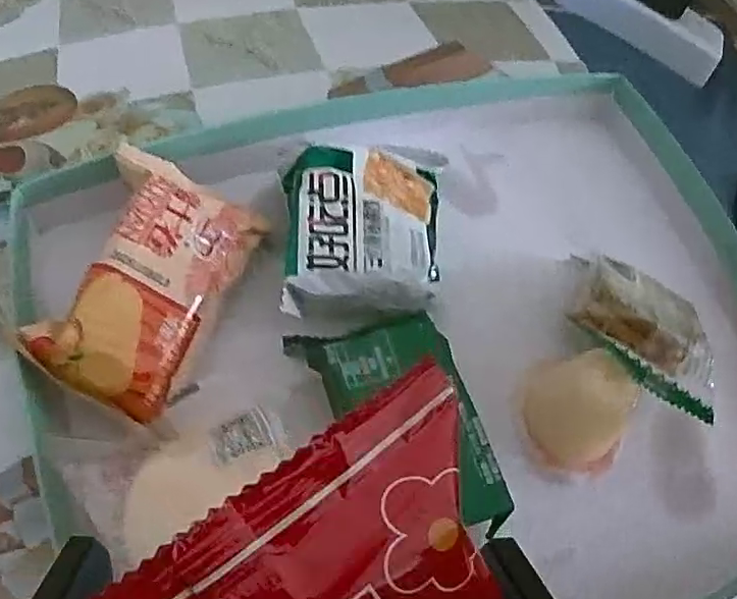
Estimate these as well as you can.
Which has the larger depth value, the mint-rimmed white tray near (562, 178) or the dark green pack near (380, 359)?
(a) the mint-rimmed white tray (b) the dark green pack
a
whether pixel (590, 477) is farther from the viewer than the orange biscuit pack near (147, 287)
(a) Yes (b) No
a
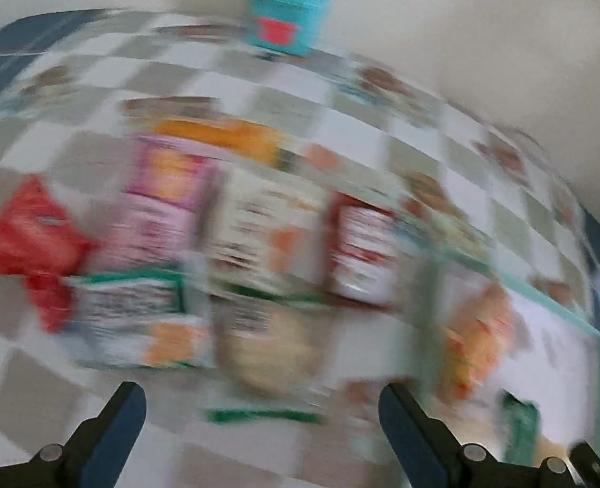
Which has the larger depth value, pixel (147, 236) or pixel (306, 104)?
(a) pixel (147, 236) (b) pixel (306, 104)
b
whether the round pale snack near (269, 353) is farther from the viewer than pixel (472, 290)
(a) Yes (b) No
b
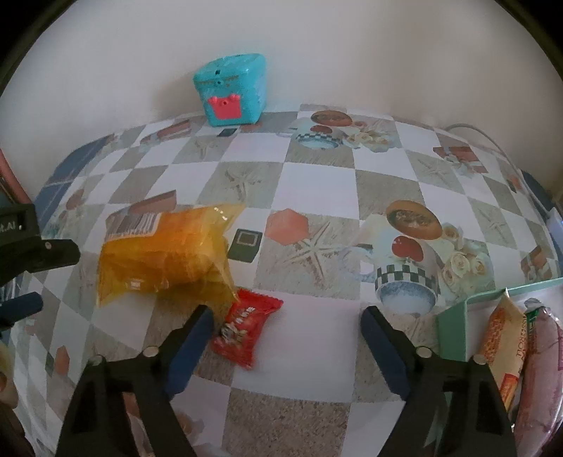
Which has the larger depth value, the green box near (454, 327) or the small black square near (245, 244)?
(a) the small black square (b) the green box
a
whether the pink clasp near (226, 109) is farther from the viewer than the translucent orange snack bag near (165, 253)
(a) No (b) Yes
b
